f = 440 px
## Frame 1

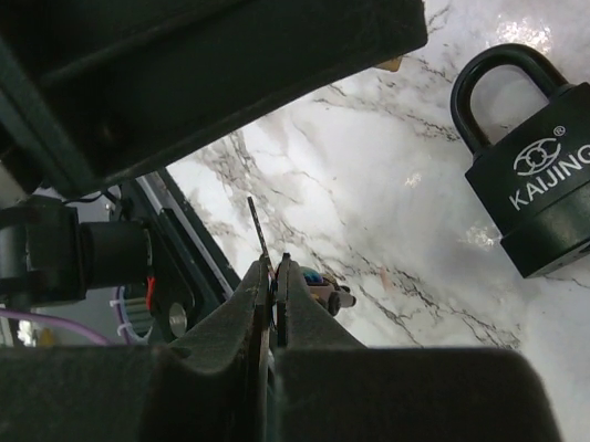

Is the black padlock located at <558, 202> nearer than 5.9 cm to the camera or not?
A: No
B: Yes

A

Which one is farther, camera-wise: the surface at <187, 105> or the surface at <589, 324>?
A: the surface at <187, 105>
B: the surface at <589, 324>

B

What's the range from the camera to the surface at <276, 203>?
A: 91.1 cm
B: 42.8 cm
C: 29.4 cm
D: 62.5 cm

C

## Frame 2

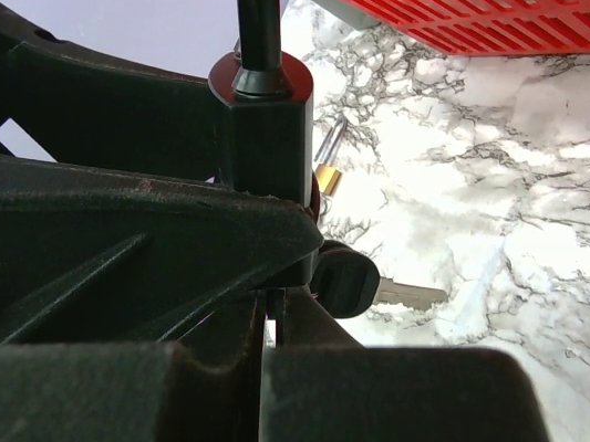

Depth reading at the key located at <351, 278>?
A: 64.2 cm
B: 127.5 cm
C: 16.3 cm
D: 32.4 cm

C

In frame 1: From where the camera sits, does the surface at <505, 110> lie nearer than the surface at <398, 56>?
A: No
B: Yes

A

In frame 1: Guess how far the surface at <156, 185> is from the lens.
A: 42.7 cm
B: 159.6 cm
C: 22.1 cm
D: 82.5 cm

A

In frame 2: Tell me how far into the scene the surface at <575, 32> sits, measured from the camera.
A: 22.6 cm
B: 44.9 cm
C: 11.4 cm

A

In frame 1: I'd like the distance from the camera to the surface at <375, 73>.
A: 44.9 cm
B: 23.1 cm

B

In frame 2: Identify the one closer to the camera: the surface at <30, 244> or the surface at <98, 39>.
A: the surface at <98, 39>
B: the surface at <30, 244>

B

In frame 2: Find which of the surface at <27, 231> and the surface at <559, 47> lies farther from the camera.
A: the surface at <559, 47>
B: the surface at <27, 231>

A

